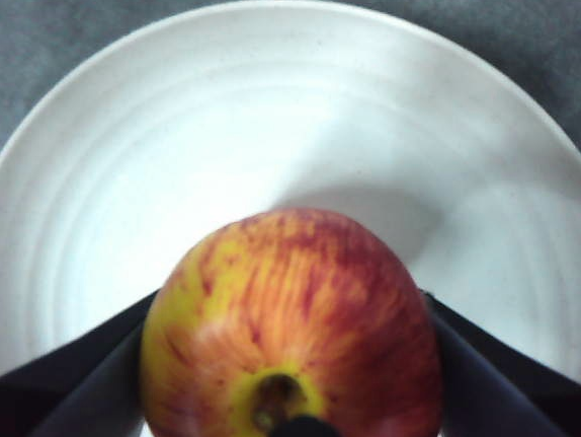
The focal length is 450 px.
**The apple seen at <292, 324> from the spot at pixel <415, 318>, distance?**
2.7 centimetres.

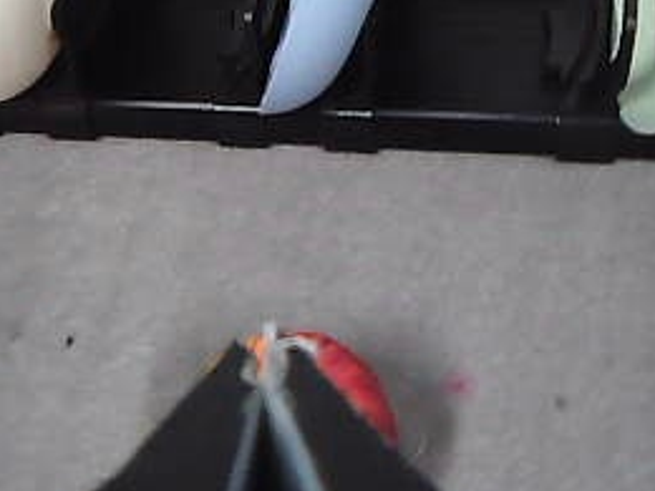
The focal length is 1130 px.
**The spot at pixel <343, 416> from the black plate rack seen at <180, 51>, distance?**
45.7 centimetres.

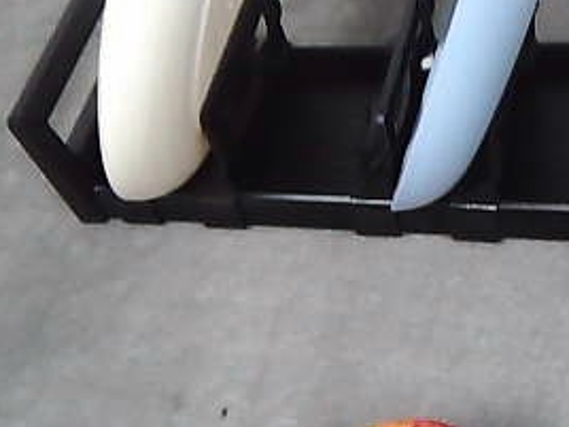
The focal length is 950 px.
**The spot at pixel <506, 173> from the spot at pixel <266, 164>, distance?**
13.0 centimetres.

